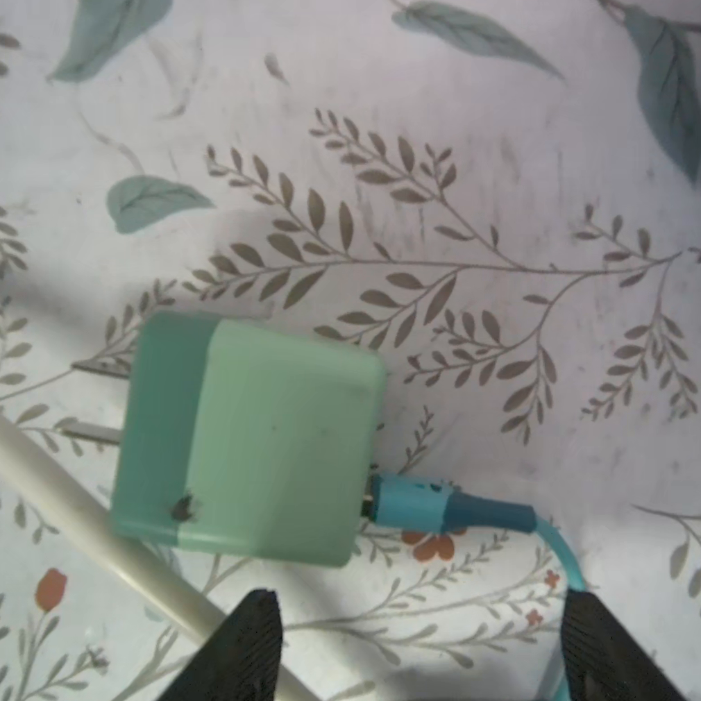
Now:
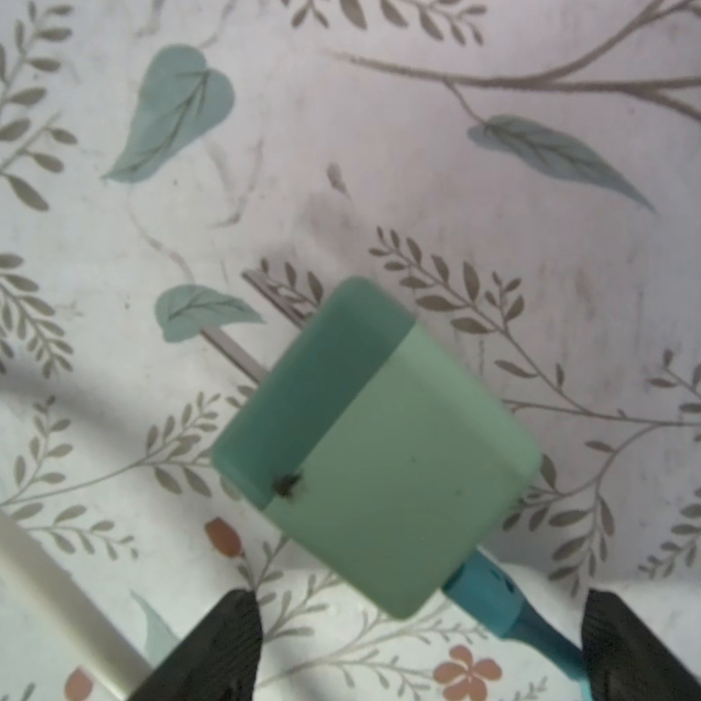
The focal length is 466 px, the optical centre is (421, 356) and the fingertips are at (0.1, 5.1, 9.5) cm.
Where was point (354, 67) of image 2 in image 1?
out of view
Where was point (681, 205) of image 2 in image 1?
[587, 73]
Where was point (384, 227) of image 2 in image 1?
[321, 109]
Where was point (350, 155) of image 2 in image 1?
[285, 44]
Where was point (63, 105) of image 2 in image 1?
[4, 11]
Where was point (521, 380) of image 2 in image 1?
[459, 243]
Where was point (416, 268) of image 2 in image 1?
[355, 145]
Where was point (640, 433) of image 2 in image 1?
[572, 284]
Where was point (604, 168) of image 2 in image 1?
[516, 43]
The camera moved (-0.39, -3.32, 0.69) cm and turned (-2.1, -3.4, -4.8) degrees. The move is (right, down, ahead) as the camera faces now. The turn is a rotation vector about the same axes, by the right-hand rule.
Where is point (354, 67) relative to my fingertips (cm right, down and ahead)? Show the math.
Match in image 1: out of view, so can't triangulate
Depth by eye ≈ 9.8 cm
Right of the camera ≈ -1.4 cm
Down from the camera ≈ -5.7 cm
Offset = (right, down, depth) - fingertips = (-1.4, -5.7, 9.8) - (0.1, 5.1, 9.5) = (-1.5, -10.8, 0.3) cm
Between the fingers? no
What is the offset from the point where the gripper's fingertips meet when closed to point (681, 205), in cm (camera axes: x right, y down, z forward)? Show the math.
Match in image 1: (587, 73)
Lens distortion: small
With the camera's turn undone = (587, 73) rotated by (2.1, 3.4, 4.8) degrees = (648, 58)
Disparity in y = 58 - 205 = -147 px
Pixels from centre = 58 - 356 = -298 px
Depth = (focal length · move down - pixels from centre · move ahead) / disparity = (466 · (-3.32) - (-298) · 0.69) / (-147) = (-1547.12 - (-205.62)) / (-147) = -1341.5 / (-147) = 9.1 cm
Right of the camera ≈ 5.1 cm
Down from the camera ≈ -2.7 cm
Offset = (right, down, depth) - fingertips = (5.1, -2.7, 9.1) - (0.1, 5.1, 9.5) = (5.0, -7.8, -0.4) cm
Between the fingers? no
